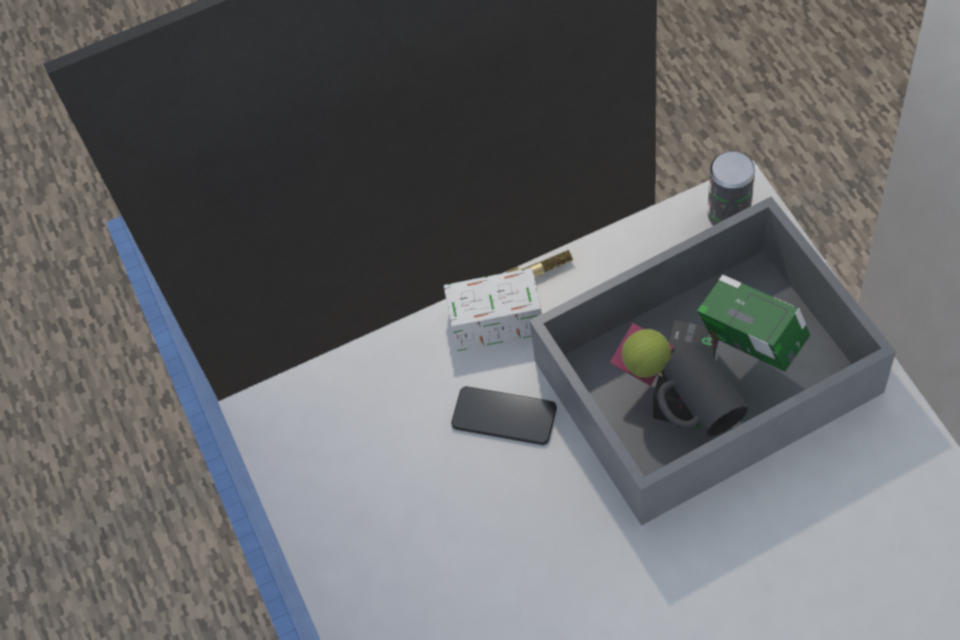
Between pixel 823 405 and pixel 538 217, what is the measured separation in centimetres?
92.5

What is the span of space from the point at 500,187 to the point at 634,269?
0.631 meters

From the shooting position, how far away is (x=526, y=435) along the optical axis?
2190mm

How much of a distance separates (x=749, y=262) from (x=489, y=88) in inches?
21.01

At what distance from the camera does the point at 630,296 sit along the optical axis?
2.217m

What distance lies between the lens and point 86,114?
2.173 m

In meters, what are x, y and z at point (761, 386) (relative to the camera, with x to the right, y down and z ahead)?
(0.402, 0.095, 2.200)

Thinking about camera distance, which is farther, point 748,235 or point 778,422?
point 748,235

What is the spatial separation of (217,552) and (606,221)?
1.003 metres

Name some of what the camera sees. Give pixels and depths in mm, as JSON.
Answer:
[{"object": "box", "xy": [492, 308], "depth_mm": 2224}, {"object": "phone", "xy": [504, 415], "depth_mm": 2209}]

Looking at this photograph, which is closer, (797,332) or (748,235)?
(797,332)

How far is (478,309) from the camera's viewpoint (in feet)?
7.301

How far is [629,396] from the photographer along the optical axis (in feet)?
7.256

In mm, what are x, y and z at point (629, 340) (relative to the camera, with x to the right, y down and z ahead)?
(204, 28, 2106)

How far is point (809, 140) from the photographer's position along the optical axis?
11.136ft

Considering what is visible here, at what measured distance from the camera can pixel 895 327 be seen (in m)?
2.911

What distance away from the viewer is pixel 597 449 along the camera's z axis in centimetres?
214.2

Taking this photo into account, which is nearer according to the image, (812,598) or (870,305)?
(812,598)
